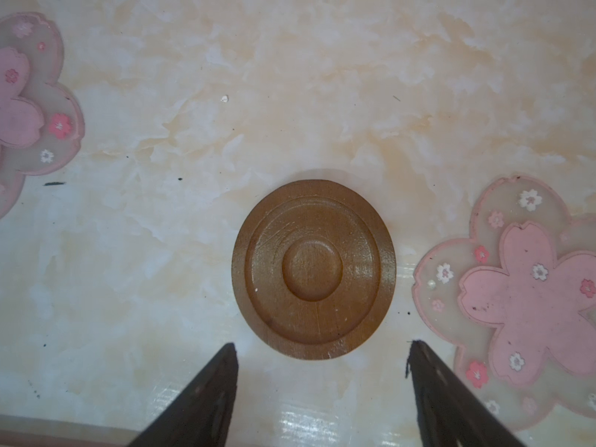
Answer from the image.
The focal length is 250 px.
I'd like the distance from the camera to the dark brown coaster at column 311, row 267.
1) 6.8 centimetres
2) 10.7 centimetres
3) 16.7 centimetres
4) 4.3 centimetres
3
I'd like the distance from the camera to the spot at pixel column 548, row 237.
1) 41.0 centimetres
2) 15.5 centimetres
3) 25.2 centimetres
2
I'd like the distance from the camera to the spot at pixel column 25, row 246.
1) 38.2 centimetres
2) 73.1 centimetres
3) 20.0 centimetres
3
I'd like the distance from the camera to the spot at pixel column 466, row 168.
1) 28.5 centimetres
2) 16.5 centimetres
2
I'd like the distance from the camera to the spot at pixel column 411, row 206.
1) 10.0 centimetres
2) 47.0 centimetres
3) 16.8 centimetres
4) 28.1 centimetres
3
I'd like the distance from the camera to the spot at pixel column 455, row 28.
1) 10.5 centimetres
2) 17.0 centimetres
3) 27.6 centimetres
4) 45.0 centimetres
2
